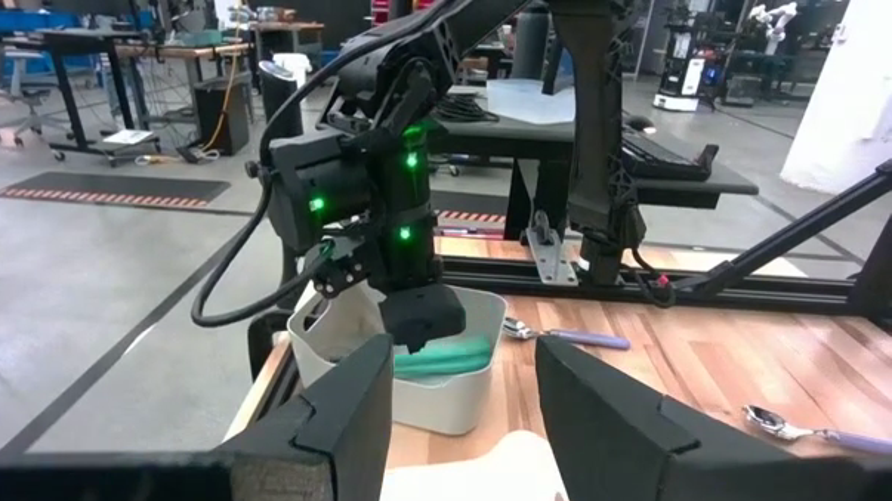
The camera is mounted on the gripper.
**Question:** Say whether the white bin at pixel <437, 401> is less than 200 mm from the pincer tips.
**Answer:** No

